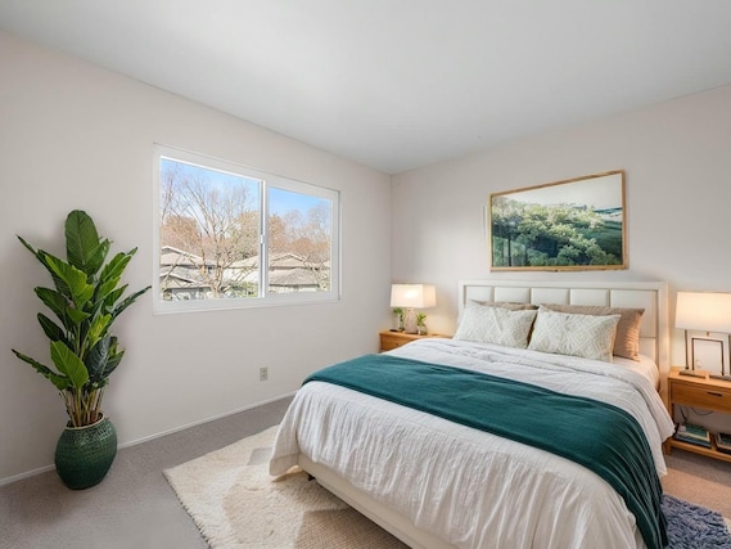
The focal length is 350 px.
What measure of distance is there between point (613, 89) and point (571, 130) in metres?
0.66

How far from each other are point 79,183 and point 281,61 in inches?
60.5

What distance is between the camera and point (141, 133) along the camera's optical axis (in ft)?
8.15

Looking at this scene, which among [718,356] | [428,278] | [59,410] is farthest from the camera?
[428,278]

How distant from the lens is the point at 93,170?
227 cm

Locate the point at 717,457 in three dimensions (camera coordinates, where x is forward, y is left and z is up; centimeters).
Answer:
(229, -226, -117)

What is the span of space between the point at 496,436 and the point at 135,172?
109 inches

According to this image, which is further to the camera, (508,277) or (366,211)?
(366,211)

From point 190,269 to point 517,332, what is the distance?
108 inches

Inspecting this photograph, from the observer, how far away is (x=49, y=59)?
2107 mm

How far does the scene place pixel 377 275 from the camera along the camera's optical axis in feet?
14.6

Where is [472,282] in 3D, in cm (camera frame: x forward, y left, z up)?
(374, -114, -8)

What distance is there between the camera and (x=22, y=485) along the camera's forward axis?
195 cm

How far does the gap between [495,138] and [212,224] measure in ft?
9.16

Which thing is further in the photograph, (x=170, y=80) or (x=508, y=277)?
(x=508, y=277)

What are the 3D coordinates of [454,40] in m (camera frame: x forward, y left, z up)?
(2.04, -0.51, 1.36)

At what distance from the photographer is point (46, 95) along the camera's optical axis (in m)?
2.10

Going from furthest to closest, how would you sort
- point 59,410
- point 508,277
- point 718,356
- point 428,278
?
point 428,278
point 508,277
point 718,356
point 59,410

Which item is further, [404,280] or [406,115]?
[404,280]

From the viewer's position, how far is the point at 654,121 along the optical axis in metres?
2.82

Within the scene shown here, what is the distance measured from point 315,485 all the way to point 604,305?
2.65 meters

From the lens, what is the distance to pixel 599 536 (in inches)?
42.2

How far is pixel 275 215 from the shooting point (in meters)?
3.41
